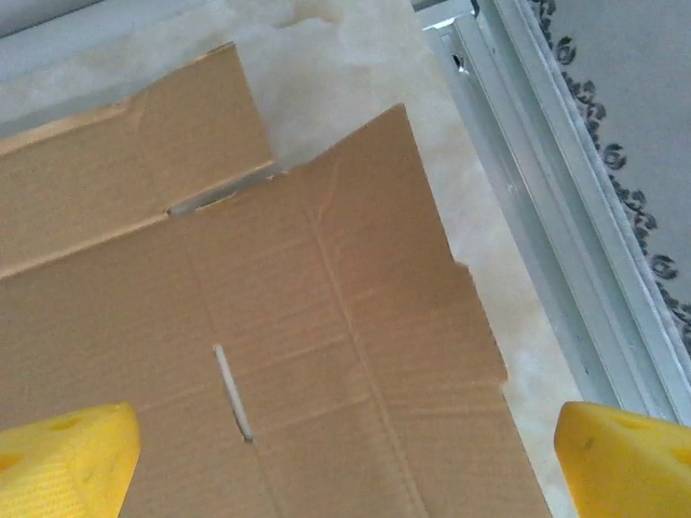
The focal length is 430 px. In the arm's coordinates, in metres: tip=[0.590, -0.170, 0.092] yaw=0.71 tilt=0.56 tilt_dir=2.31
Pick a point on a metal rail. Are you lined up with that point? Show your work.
Metal rail: pixel (540, 161)
Where the gripper would land: (349, 372)
Error right in the picture ≈ 0.089 m
Error up in the picture ≈ 0.094 m
Picture right, in the arm's axes = (cos(yaw), sin(yaw)) = (cos(0.71), sin(0.71)) = (0.758, 0.652)
Picture up, in the arm's axes = (-sin(yaw), cos(yaw)) = (-0.652, 0.758)
Move = error right × picture right + error up × picture up = 0.089 × (0.758, 0.652) + 0.094 × (-0.652, 0.758) = (0.006, 0.129) m
New position = tip + move = (0.590, -0.170) + (0.006, 0.129) = (0.596, -0.041) m
Length of the move = √(0.006² + 0.129²) = 0.129 m
Lined up (within 0.02 m)? 0.129 ≥ 0.02, so no
